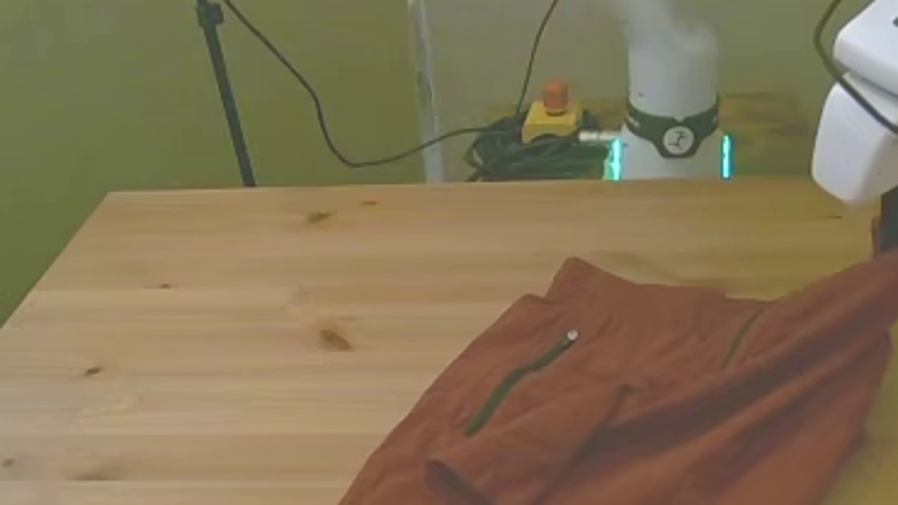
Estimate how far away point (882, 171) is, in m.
0.582
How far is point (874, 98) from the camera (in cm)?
55.1
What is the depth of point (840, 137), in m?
0.570
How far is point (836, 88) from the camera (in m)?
0.568
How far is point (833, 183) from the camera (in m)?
0.586
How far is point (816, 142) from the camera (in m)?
0.587
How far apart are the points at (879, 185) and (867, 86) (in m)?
0.067
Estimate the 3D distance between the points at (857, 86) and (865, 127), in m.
0.026
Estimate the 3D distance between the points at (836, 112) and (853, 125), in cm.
1.4
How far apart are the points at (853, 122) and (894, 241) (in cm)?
16.1
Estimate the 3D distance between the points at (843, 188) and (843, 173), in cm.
1.0
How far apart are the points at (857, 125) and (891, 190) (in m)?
0.120
